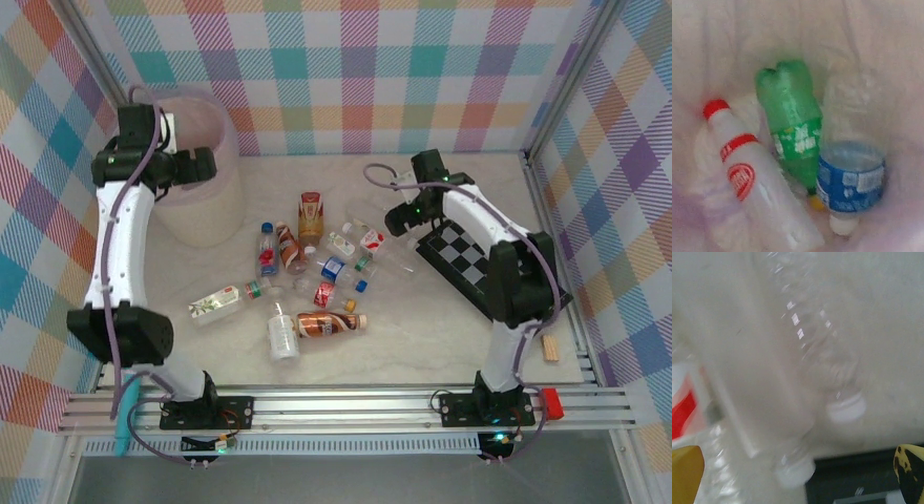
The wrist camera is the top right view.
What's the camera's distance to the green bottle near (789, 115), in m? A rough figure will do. 0.35
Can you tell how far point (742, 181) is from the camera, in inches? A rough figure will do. 14
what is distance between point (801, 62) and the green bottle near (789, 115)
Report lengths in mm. 57
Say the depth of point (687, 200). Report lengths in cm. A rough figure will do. 38
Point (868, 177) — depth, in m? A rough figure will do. 0.30
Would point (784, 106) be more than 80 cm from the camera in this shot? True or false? false
